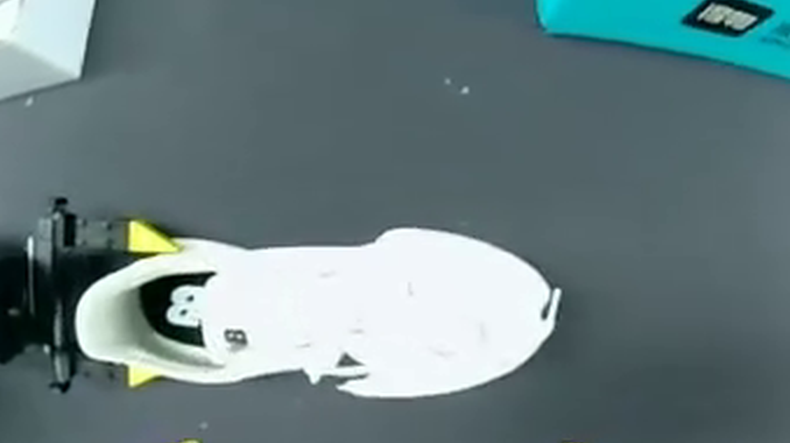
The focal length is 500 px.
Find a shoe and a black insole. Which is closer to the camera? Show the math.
Shoe: at (418, 313), depth ≈ 26.6 cm
Black insole: at (171, 299), depth ≈ 31.6 cm
Depths: 26.6 < 31.6
Answer: shoe
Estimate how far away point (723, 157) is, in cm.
32.3
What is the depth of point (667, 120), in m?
0.33
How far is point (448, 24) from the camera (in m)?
0.33
